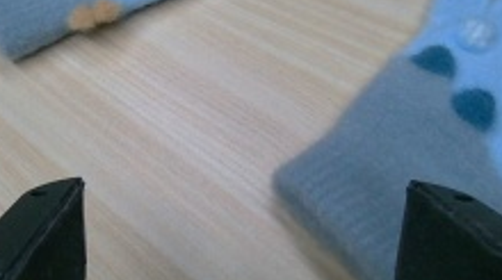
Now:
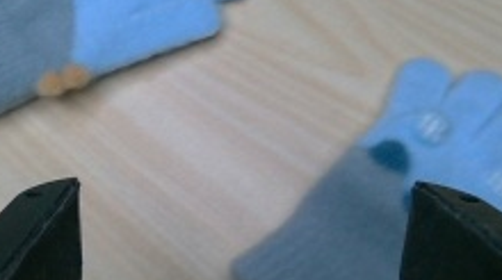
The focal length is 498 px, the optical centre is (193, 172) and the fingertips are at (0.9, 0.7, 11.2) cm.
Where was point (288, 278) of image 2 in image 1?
[335, 180]
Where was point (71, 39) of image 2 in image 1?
out of view
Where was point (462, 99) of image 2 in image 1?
out of view
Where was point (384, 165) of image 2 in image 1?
[430, 70]
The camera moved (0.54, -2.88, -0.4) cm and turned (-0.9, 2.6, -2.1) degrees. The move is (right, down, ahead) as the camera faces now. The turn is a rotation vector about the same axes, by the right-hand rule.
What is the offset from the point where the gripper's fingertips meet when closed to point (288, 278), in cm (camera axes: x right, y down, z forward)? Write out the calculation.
Match in image 1: (335, 180)
Lens distortion: small
With the camera's turn undone = (335, 180) rotated by (0.9, -2.6, 2.1) degrees = (311, 177)
Parallax in y = 177 - 278 = -101 px
Pixels from centre = 177 - 172 = 5 px
Depth = (focal length · move down - pixels from centre · move ahead) / parallax = (498 · (-2.88) - 5 · (-0.4)) / (-101) = (-1434.24 - (-2)) / (-101) = -1432.24 / (-101) = 14.2 cm
Right of the camera = (x - centre x) · depth / focal length = (288 - 193) · 14.2 / 498 = 2.7 cm
Down from the camera = (y - centre y) · depth / focal length = (278 - 172) · 14.2 / 498 = 3.0 cm
From the fingertips = (right, down, depth) - fingertips = (2.7, 3.0, 14.2) - (0.9, 0.7, 11.2) = (1.8, 2.3, 3.0) cm
Between the fingers? no
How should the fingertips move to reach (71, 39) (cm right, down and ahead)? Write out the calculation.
Match in image 1: out of view, so can't triangulate
Depth by eye ≈ 19.3 cm
Right of the camera = (x - centre x) · depth / focal length = (71 - 193) · 19.3 / 498 = -4.7 cm
Down from the camera = (y - centre y) · depth / focal length = (39 - 172) · 19.3 / 498 = -5.2 cm
From the fingertips = (right, down, depth) - fingertips = (-4.7, -5.2, 19.3) - (0.9, 0.7, 11.2) = (-5.6, -5.9, 8.1) cm
Between the fingers? no
